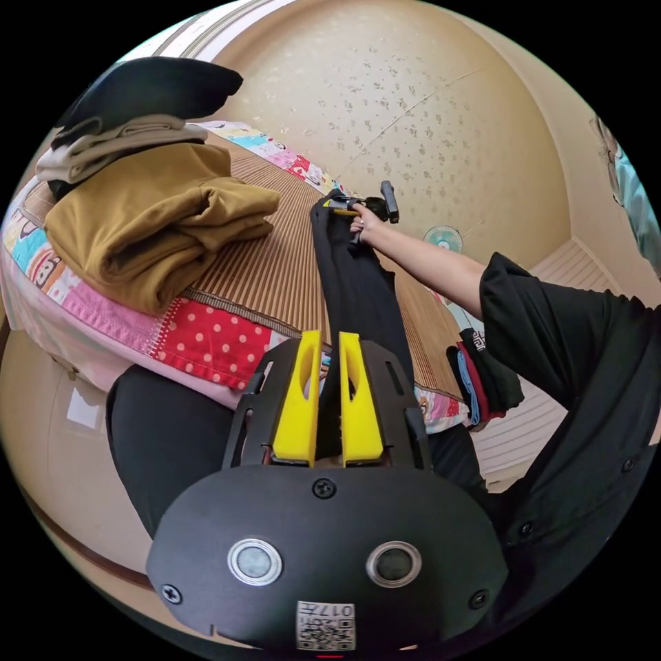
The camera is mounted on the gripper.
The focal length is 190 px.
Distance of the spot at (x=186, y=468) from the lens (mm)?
It's 123 millimeters away.
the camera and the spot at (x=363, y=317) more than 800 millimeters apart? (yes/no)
No
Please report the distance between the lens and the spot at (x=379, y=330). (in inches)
Roughly 17.3 inches from the viewpoint.
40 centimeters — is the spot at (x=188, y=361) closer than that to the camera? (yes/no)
Yes
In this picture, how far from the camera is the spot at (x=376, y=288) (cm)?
51.7 centimeters.
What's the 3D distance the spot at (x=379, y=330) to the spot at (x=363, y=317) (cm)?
approx 5.1 centimeters
